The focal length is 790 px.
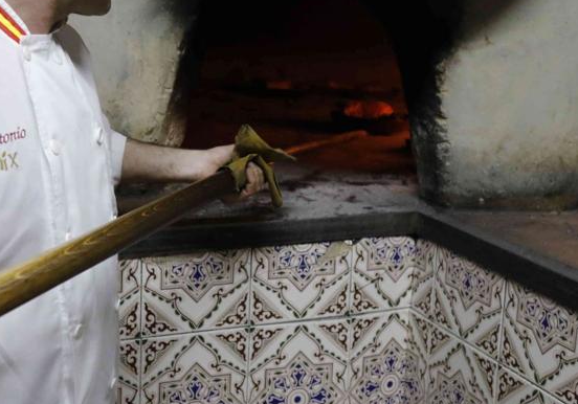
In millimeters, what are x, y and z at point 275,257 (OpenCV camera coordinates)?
(-34, 131, 1924)

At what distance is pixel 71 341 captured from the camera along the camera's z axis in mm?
1171

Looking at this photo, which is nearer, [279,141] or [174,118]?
[174,118]

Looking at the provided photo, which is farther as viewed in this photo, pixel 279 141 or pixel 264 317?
pixel 279 141

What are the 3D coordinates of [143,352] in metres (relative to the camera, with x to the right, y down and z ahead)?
(-0.34, 0.34, 1.85)

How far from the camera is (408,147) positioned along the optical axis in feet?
9.38

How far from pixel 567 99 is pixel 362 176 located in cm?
62

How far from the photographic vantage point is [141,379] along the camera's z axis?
6.14 ft

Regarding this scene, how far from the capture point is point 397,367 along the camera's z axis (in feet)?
7.25

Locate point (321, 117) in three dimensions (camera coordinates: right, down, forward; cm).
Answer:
(13, -34, 321)

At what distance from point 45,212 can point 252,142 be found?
623mm

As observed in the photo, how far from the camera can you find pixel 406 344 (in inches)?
86.2

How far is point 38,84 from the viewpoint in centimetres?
110

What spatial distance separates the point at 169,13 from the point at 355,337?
0.95 meters

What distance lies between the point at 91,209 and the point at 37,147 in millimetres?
152

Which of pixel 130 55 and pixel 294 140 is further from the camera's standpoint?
pixel 294 140

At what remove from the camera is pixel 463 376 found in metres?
1.97

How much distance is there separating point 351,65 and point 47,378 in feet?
8.40

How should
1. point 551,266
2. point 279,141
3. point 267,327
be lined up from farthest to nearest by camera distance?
1. point 279,141
2. point 267,327
3. point 551,266

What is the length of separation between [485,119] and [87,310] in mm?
1230

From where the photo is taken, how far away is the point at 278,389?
2042mm

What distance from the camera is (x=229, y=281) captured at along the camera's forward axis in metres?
1.89

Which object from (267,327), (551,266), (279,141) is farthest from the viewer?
(279,141)
